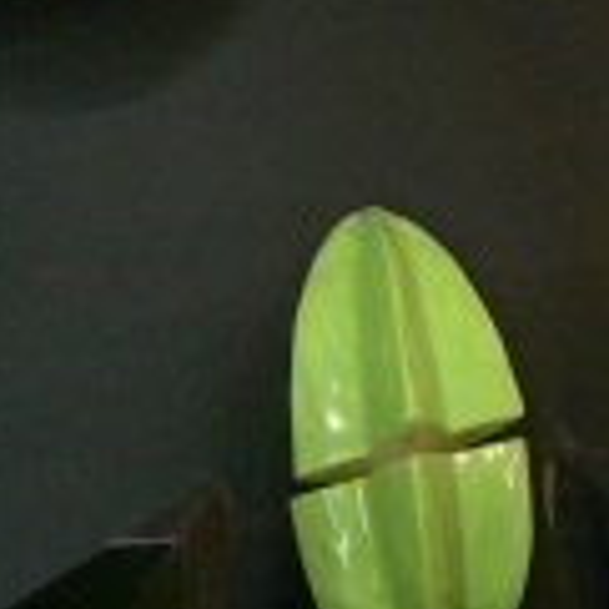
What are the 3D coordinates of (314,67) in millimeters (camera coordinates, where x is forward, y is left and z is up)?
(204, -3, 45)

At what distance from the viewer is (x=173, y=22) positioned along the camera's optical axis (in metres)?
0.203

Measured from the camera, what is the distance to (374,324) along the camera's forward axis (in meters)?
0.170

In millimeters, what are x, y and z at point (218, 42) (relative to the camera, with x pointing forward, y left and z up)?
(203, 21, 49)

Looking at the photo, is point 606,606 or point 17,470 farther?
point 17,470

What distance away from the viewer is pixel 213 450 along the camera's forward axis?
19.0 cm

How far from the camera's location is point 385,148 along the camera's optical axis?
202 millimetres

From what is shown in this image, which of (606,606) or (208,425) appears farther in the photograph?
(208,425)

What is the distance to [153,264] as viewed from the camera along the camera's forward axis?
195mm

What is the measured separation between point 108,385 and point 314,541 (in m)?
0.062

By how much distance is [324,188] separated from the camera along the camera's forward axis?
19.9cm

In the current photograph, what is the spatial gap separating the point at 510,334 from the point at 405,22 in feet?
0.219

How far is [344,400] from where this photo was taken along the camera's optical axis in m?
0.166

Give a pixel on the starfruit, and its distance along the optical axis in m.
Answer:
(410, 430), 0.160 m

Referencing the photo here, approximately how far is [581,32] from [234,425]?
0.121 meters

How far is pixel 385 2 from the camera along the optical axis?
8.14 inches

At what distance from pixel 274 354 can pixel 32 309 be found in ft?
0.190

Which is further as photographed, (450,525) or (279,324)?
(279,324)
